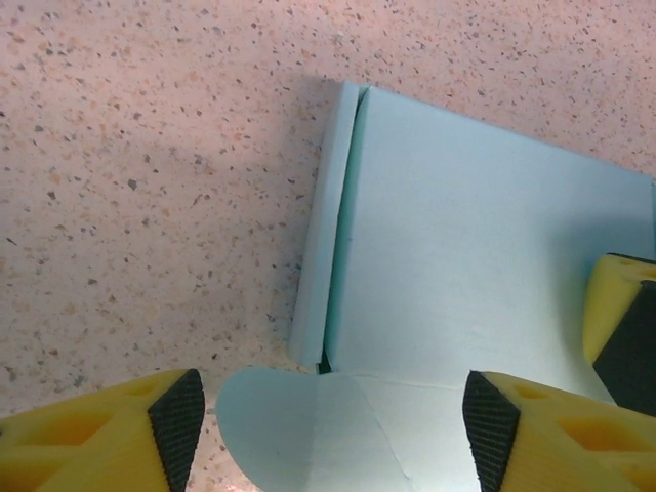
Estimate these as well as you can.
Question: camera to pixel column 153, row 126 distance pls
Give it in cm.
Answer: approximately 16 centimetres

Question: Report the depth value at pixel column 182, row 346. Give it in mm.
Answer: approximately 149 millimetres

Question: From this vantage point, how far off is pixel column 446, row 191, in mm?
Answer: approximately 151 millimetres

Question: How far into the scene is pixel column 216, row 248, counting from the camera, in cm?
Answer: approximately 16 centimetres

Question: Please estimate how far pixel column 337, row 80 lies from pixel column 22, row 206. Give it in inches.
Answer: approximately 6 inches

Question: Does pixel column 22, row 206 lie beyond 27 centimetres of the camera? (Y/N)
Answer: N

